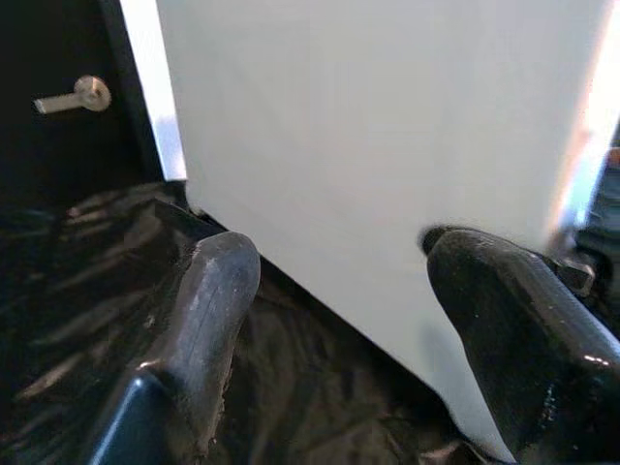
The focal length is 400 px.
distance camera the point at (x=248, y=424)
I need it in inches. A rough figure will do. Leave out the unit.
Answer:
11
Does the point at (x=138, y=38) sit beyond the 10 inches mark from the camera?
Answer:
Yes.
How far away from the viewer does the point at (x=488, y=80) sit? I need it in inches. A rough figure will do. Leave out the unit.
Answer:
7
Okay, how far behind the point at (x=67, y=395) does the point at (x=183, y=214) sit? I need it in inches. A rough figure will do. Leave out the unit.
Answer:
10
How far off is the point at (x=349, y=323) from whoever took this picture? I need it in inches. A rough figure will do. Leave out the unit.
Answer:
13
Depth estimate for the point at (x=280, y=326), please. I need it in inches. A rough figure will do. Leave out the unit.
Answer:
14
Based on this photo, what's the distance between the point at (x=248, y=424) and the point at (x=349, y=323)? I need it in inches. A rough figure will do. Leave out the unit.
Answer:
5
